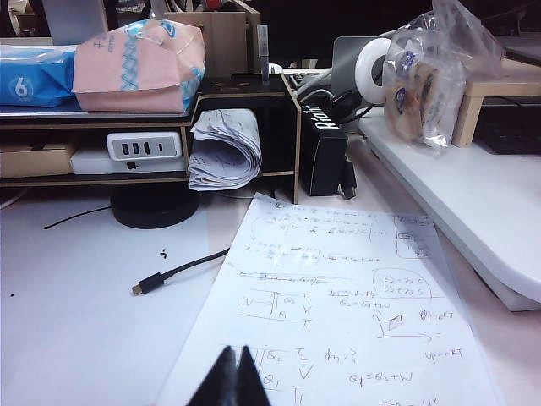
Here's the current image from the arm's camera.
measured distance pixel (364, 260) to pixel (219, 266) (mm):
143
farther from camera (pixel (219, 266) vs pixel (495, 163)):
pixel (495, 163)
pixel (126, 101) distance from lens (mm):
377
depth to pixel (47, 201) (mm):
478
